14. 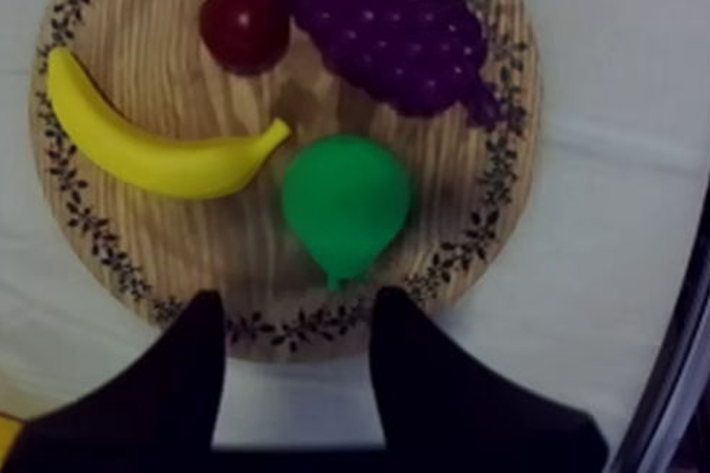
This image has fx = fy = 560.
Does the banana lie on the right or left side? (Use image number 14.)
Left
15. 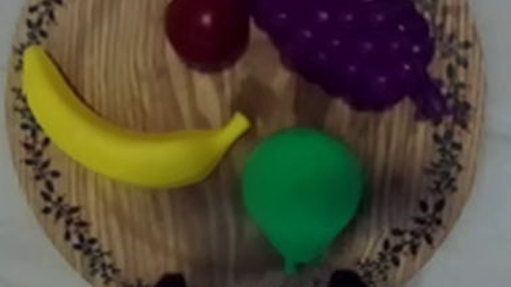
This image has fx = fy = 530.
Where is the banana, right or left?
Left
